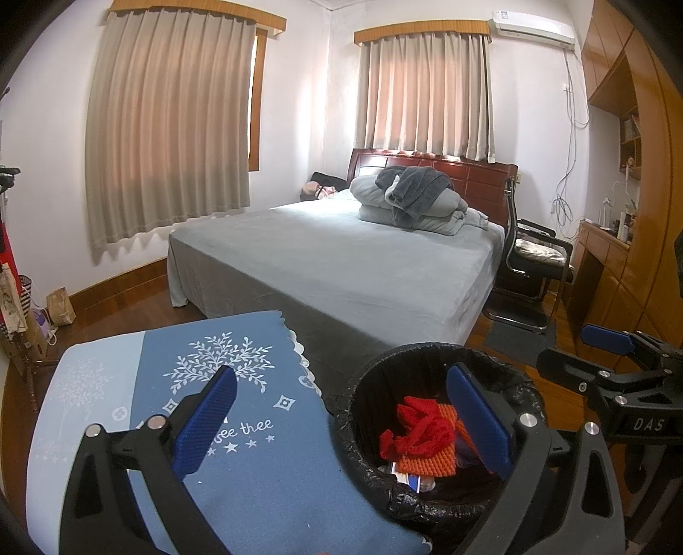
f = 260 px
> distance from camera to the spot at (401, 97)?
209.5 centimetres
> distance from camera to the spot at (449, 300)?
75.9 centimetres
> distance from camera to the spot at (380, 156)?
251.1 centimetres
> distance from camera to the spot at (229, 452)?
27.4 centimetres
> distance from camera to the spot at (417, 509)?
19.7 centimetres
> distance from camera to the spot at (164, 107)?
128.9 centimetres
